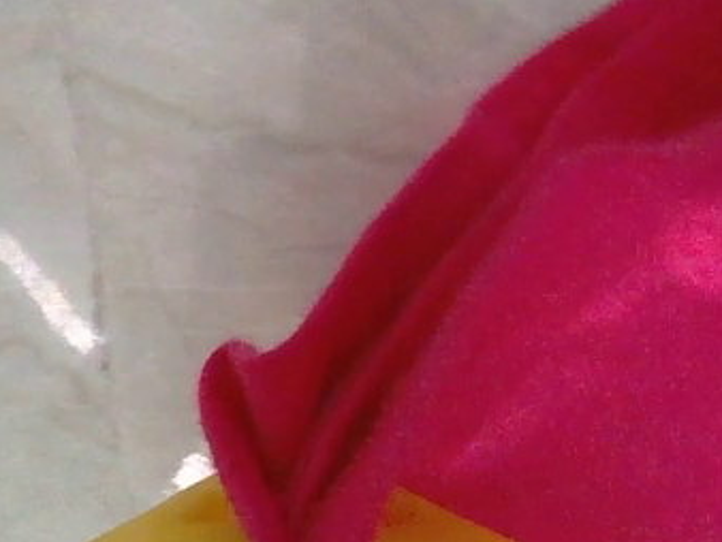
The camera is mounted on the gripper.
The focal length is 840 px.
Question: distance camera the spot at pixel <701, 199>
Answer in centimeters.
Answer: 11.9 cm

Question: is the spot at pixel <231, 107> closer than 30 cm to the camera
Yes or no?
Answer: yes

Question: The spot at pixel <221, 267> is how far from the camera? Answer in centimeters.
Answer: 12.8 cm

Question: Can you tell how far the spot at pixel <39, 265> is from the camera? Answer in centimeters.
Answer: 12.8 cm

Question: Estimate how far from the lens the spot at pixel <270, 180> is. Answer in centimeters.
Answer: 12.4 cm

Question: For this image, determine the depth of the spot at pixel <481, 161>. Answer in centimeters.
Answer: 12.0 cm

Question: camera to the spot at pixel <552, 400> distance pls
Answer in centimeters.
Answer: 12.7 cm

